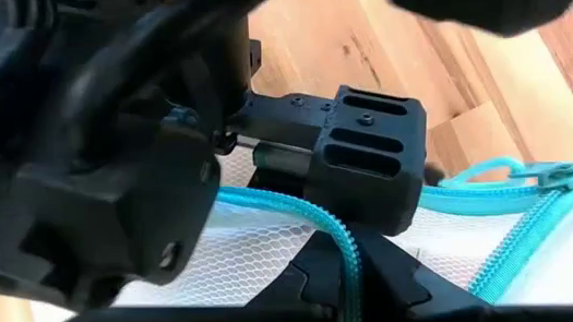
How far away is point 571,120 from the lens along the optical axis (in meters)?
0.200

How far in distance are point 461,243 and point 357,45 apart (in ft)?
0.455

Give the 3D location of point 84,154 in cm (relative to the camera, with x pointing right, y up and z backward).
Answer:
(-4.0, 0.1, -7.4)

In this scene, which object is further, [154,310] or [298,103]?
[298,103]

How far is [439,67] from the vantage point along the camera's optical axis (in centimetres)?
22.0

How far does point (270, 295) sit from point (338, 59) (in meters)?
0.198

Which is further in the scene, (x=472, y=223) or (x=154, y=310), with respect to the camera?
(x=472, y=223)

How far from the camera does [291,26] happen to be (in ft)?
0.794

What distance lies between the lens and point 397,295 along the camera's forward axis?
0.060 metres

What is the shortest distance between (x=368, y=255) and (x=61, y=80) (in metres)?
0.078

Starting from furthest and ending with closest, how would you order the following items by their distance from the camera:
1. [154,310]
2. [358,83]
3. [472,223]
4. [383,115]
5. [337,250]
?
[358,83]
[472,223]
[383,115]
[337,250]
[154,310]

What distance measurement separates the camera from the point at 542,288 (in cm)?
18.5

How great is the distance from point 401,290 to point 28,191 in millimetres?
73

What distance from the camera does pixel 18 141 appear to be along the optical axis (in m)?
0.077

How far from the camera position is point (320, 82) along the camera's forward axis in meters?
0.233

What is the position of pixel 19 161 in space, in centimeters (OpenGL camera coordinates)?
(-5.3, 0.0, -7.5)

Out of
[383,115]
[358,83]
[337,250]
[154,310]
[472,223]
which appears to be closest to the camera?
[154,310]

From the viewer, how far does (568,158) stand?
0.198 metres

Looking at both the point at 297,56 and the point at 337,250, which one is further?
the point at 297,56

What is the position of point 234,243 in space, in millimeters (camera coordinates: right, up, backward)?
(-28, -44, -189)

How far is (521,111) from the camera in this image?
0.207 meters

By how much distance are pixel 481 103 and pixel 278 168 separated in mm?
153

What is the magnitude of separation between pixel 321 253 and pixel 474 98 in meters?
0.184
